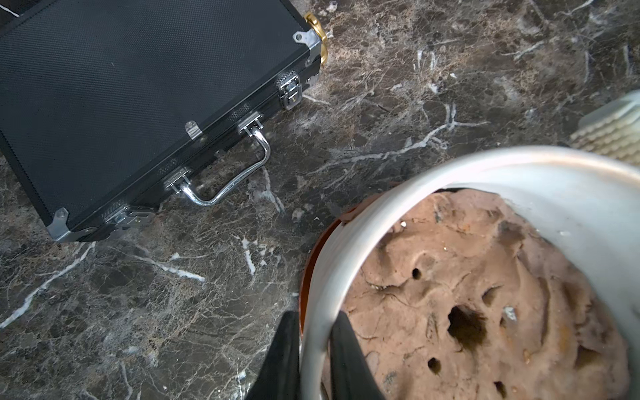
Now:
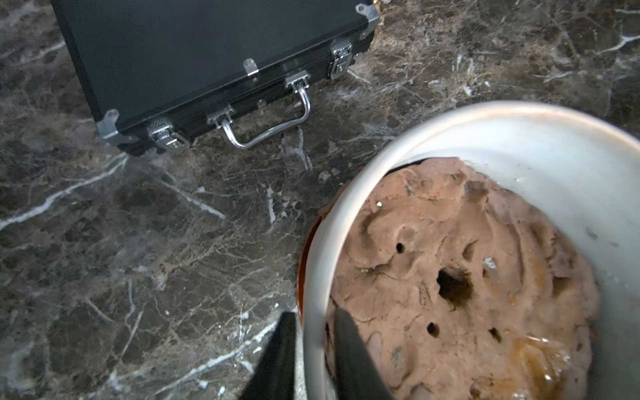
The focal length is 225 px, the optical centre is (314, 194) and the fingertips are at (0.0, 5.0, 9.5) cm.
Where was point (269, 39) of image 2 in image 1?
[208, 94]
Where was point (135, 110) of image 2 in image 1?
[84, 203]
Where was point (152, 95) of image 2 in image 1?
[99, 183]
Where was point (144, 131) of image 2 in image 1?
[99, 220]
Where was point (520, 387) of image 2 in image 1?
out of view
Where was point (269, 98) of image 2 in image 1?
[226, 146]
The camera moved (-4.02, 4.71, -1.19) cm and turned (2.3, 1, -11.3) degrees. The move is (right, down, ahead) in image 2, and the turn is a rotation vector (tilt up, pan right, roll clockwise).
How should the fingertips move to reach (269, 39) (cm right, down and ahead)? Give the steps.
Match in image 1: (208, 94)
Lens distortion: small, but non-square pixels can throw off triangulation
Estimated depth ~ 22.4 cm
Right of the camera ~ -4.4 cm
Down from the camera ~ -14.5 cm
Offset = (right, down, depth) - fingertips = (-4.4, -14.5, 22.4) - (0.0, 5.0, 9.5) = (-4.4, -19.5, 12.9) cm
If I closed now, would that point be between the fingertips? no
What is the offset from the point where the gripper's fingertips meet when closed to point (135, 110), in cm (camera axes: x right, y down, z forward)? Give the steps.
Match in image 1: (84, 203)
Lens distortion: small
Without the rotation = (84, 203) rotated by (-2.3, -1, 11.3) degrees = (78, 166)
Shift in x = 78 - 135 = -57 px
Pixels from centre = 78 - 314 = -236 px
Depth = (focal length * move right - pixels from centre * move ahead) / shift = (225 * (-4.02) - (-236) * (-1.19)) / (-57) = (-904.5 - 280.84) / (-57) = -1185.34 / (-57) = 20.8 cm
Right of the camera ~ -16.6 cm
Down from the camera ~ -7.3 cm
Offset = (right, down, depth) - fingertips = (-16.6, -7.3, 20.8) - (0.0, 5.0, 9.5) = (-16.6, -12.3, 11.3) cm
If I closed now, would that point be between the fingertips? no
